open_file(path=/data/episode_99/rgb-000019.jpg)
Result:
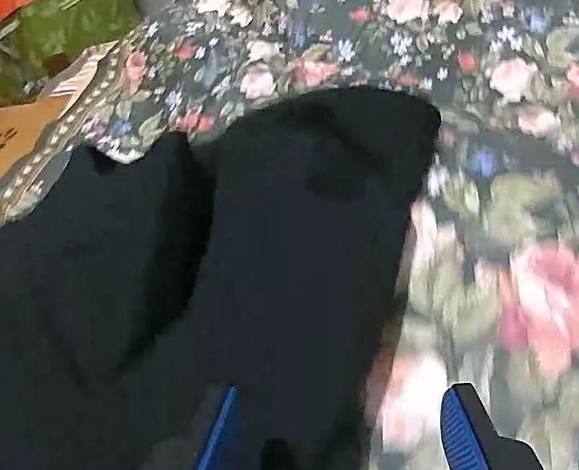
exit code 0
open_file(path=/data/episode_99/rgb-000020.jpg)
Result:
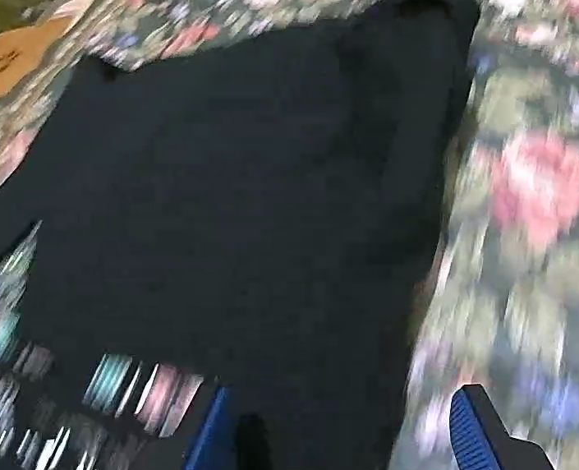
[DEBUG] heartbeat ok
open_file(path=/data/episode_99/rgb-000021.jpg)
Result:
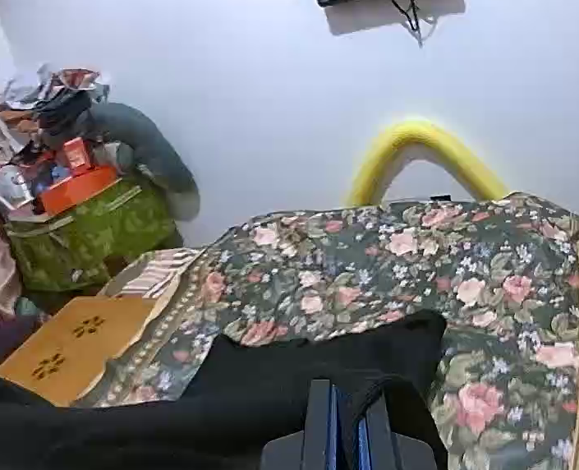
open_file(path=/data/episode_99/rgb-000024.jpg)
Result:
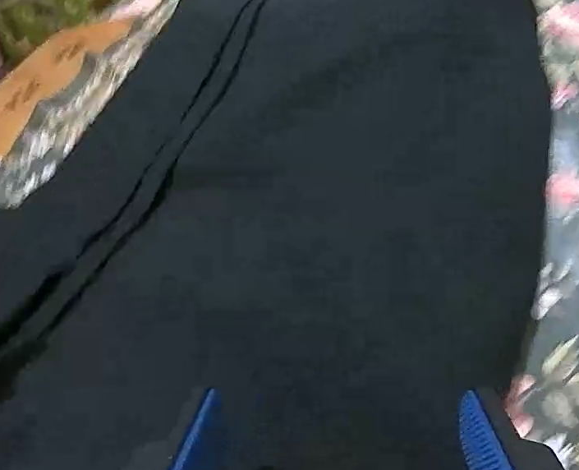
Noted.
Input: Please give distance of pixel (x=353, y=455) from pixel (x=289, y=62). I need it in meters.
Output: Estimated: 0.210 m.
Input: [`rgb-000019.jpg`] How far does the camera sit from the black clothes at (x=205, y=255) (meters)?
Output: It's about 0.204 m away.
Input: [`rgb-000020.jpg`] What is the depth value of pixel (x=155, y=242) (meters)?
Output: It's about 0.192 m away.
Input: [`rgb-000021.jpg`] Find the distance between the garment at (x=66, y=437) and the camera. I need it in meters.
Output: Approximately 0.167 m.
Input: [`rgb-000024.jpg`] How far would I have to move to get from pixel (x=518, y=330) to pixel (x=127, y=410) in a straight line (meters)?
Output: ~0.142 m
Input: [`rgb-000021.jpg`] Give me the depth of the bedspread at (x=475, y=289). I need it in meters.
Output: Roughly 0.677 m from the viewpoint.
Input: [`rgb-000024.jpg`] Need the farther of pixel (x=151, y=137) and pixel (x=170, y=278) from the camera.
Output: Pixel (x=151, y=137), it's more distant.
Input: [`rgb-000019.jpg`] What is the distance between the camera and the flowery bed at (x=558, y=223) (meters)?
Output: The depth is 0.200 m.
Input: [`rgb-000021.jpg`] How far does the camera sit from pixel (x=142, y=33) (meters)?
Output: It's about 1.749 m away.
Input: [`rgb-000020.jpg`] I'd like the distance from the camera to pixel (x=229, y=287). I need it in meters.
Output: 0.174 m or so.
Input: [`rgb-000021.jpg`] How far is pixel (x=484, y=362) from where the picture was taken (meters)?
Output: 0.463 m or so.
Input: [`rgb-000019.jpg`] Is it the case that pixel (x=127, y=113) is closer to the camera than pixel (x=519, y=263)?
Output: No
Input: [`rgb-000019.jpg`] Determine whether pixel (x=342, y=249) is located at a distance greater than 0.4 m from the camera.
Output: No
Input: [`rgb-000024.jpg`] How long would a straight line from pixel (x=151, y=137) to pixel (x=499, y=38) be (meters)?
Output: 0.196 m
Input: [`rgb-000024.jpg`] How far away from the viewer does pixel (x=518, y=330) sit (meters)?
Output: Its depth is about 0.171 m.
